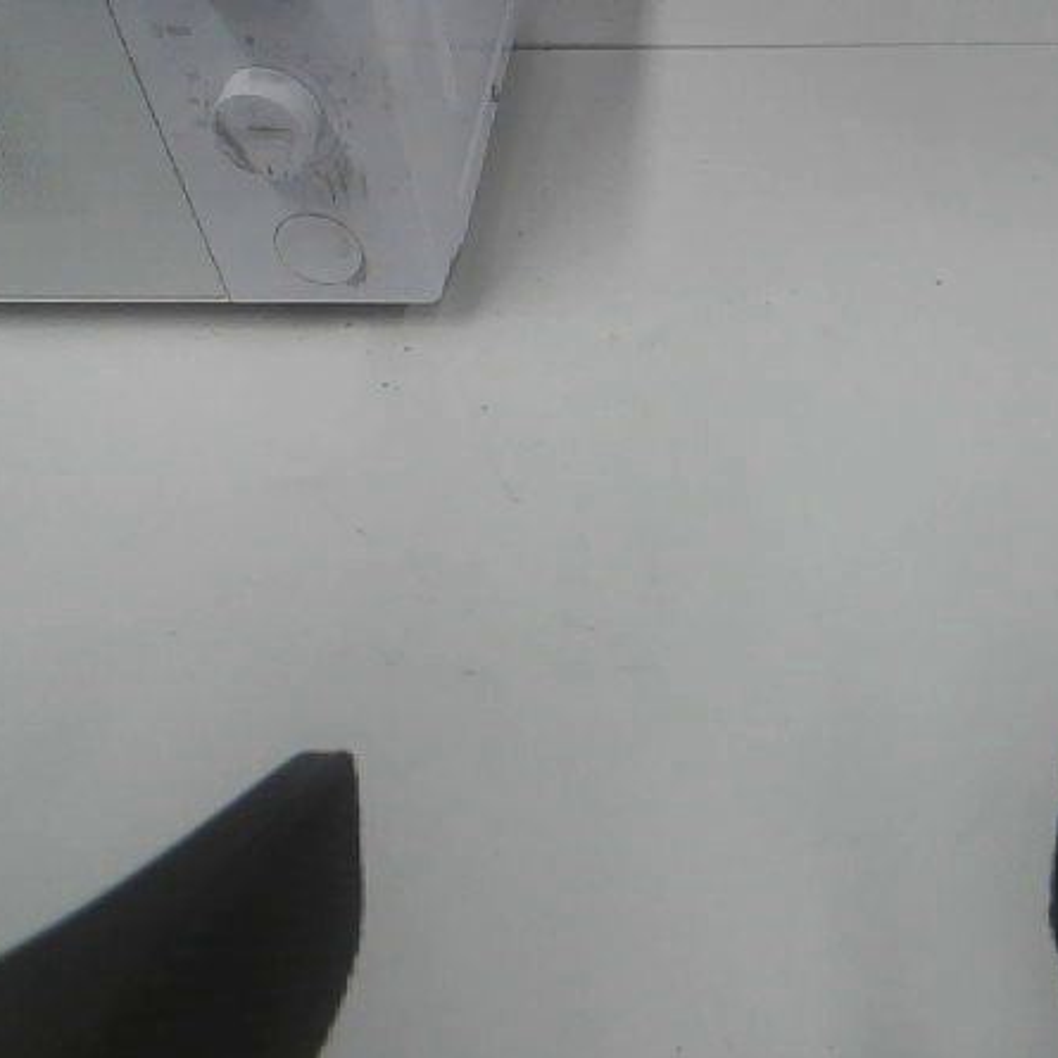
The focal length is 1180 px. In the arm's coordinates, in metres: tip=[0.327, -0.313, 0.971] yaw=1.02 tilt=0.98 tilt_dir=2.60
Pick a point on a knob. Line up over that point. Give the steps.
Knob: pixel (267, 117)
Going straight down, the gripper lands: below the picture
Offset right in the picture ≈ -0.154 m
Offset up in the picture ≈ 0.329 m
Picture right, in the arm's axes = (cos(yaw), sin(yaw)) = (cos(1.02), sin(1.02)) = (0.523, 0.852)
Picture up, in the arm's axes = (-sin(yaw), cos(yaw)) = (-0.852, 0.523)
Move = offset right × picture right + offset up × picture up = -0.154 × (0.523, 0.852) + 0.329 × (-0.852, 0.523) = (-0.361, 0.041) m
Goal = tip + move = (0.327, -0.313) + (-0.361, 0.041) = (-0.034, -0.272) m
Length of the move = √((-0.361)² + 0.041²) = 0.363 m
Lined up before the move (within 0.02 m)? 0.363 ≥ 0.02, so no
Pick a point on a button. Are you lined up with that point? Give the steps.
Button: pixel (319, 250)
Going straight down, the gripper lands: below the picture
Offset right in the picture ≈ -0.156 m
Offset up in the picture ≈ 0.341 m
Picture right, in the arm's axes = (cos(yaw), sin(yaw)) = (cos(1.02), sin(1.02)) = (0.523, 0.852)
Picture up, in the arm's axes = (-sin(yaw), cos(yaw)) = (-0.852, 0.523)
Move = offset right × picture right + offset up × picture up = -0.156 × (0.523, 0.852) + 0.341 × (-0.852, 0.523) = (-0.372, 0.045) m
Goal = tip + move = (0.327, -0.313) + (-0.372, 0.045) = (-0.045, -0.268) m
Length of the move = √((-0.372)² + 0.045²) = 0.375 m
Lined up (within 0.02 m)? 0.375 ≥ 0.02, so no
